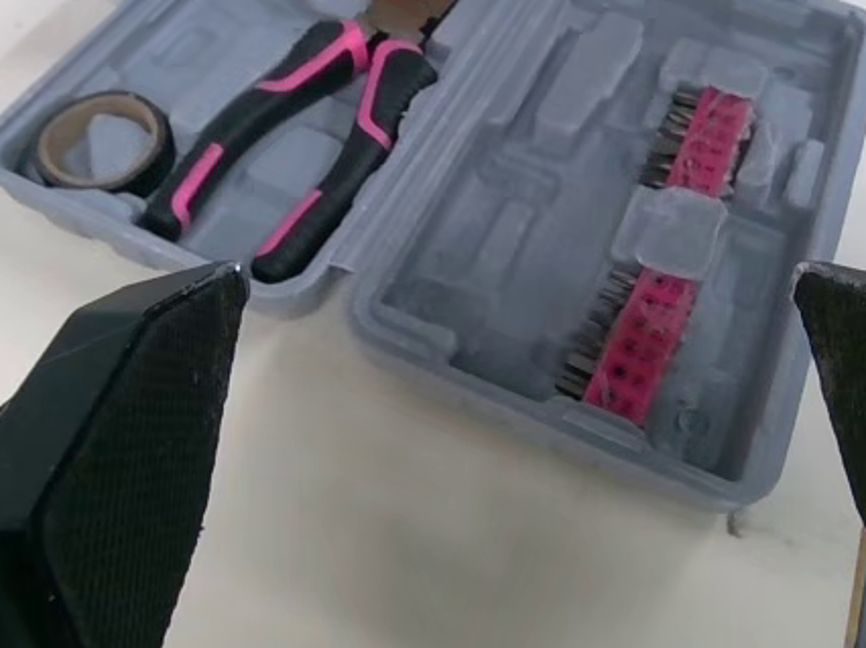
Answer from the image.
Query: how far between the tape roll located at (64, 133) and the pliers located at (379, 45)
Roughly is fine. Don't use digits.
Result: eleven centimetres
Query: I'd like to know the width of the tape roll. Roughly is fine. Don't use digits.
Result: four centimetres
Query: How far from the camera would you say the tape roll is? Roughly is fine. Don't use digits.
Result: twenty-six centimetres
